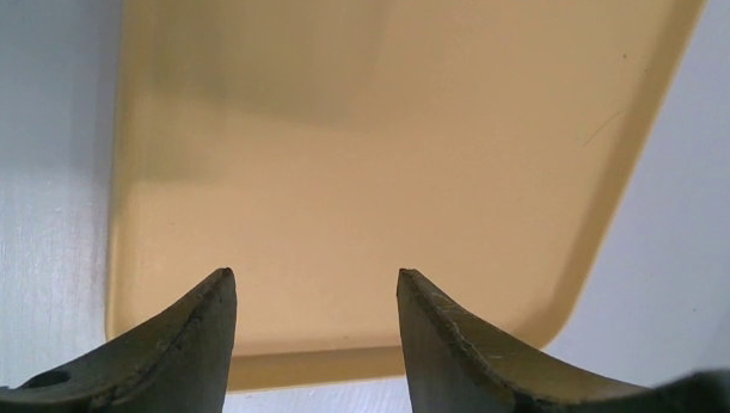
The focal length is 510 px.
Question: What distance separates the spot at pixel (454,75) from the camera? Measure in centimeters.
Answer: About 20.1 cm from the camera.

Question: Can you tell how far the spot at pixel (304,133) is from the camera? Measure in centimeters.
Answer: Approximately 18.4 cm.

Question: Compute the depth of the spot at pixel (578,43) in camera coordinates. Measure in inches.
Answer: Maybe 8.7 in.

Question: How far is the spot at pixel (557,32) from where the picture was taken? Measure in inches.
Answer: The depth is 8.4 in.

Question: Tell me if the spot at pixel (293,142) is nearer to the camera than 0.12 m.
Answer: No

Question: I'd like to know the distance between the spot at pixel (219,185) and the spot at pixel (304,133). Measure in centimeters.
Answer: I get 3.6 cm.

